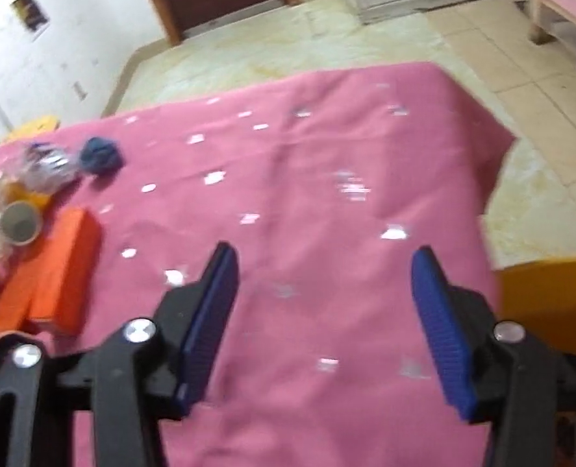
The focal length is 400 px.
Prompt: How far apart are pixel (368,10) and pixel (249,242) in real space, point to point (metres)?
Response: 1.96

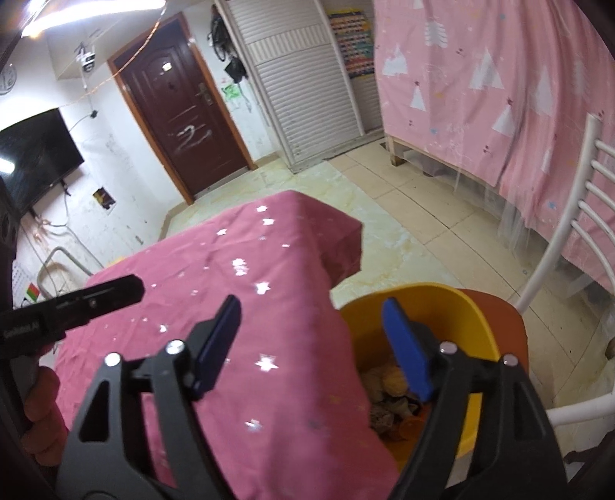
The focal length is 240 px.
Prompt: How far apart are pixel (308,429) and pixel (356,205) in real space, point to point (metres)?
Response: 1.45

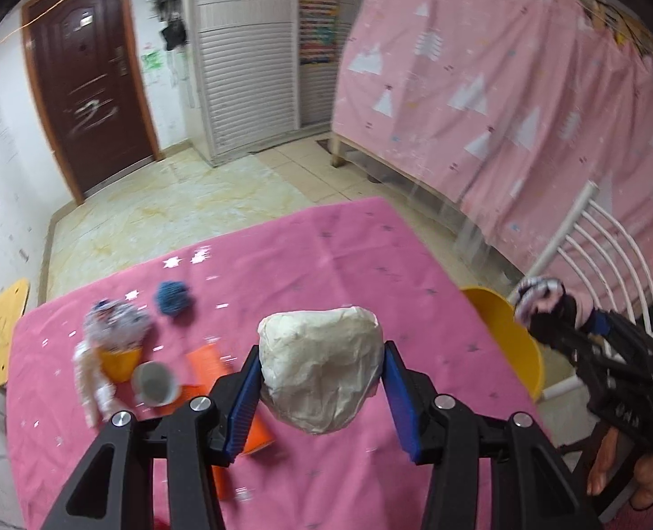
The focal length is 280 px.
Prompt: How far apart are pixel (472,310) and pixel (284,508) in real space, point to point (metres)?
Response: 0.25

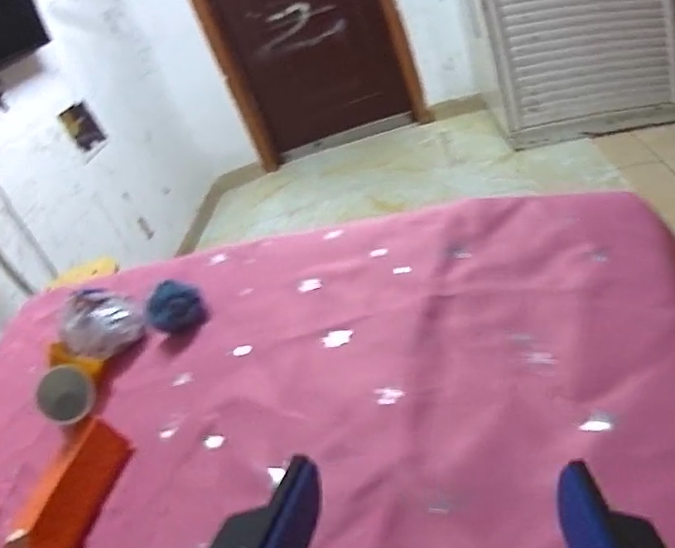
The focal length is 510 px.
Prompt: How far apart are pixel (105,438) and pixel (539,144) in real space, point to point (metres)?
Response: 2.04

